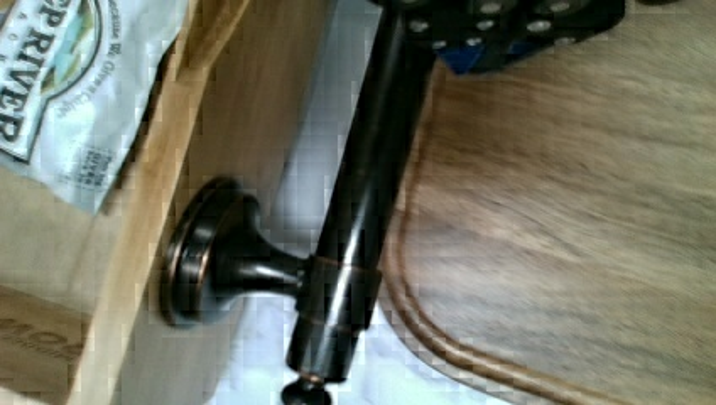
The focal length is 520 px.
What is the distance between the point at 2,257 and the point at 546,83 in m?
0.265

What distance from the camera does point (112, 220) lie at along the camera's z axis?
0.242 meters

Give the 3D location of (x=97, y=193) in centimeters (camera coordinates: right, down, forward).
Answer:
(-12.1, -0.2, 23.6)

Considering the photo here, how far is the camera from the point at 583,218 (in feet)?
0.735

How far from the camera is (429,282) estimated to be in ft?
0.758

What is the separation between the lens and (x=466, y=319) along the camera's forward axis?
0.747ft

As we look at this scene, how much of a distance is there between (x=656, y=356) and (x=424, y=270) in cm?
10.1

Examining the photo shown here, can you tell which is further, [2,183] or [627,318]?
[2,183]

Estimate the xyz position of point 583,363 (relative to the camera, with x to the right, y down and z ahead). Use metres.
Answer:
(0.091, 0.070, 0.220)

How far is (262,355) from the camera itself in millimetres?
236

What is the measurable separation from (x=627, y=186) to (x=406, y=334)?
11.5 centimetres

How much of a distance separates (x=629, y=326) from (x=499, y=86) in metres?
0.116

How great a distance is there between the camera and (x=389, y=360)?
24.0 cm

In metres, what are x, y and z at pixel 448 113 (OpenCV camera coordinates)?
(0.037, -0.038, 0.235)

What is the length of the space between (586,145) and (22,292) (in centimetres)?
26.6

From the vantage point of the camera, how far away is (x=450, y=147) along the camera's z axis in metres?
0.234

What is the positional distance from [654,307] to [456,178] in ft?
0.320

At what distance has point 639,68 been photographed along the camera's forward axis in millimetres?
226

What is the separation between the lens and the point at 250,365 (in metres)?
0.237
